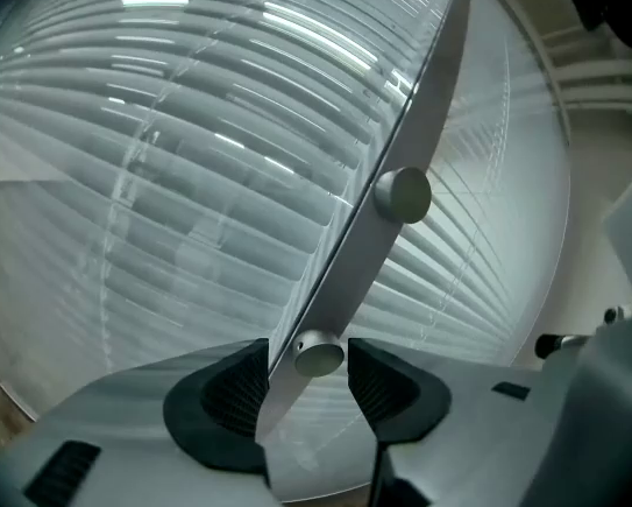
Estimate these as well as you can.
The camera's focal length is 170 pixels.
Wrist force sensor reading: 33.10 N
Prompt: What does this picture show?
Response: A gripper with dark ridged fingertips is close to a round metal knob on a slanted grey bar, in front of a large shiny surface with curved stripes of light.

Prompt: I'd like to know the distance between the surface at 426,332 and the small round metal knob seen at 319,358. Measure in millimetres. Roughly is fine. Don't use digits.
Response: Two hundred millimetres

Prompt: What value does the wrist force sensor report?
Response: The wrist force sensor reads 33.10 N.

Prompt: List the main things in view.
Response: Gripper fingers, two round knobs, a grey bar, a large shiny striped surface

